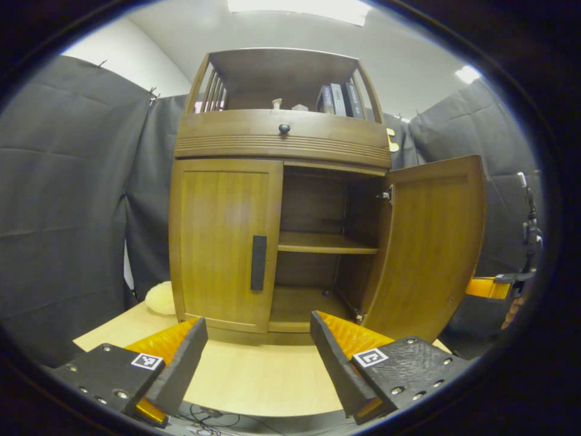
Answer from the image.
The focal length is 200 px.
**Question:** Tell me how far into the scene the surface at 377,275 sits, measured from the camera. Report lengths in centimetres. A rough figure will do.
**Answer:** 47 centimetres

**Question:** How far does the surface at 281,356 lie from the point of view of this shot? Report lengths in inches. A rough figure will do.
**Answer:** 17 inches

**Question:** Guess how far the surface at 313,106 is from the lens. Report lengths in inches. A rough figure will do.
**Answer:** 29 inches

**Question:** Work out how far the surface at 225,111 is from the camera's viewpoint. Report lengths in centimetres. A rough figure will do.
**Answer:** 42 centimetres

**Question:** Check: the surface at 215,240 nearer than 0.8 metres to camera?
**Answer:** Yes

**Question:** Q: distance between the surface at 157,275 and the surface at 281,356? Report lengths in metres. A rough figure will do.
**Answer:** 0.91 metres

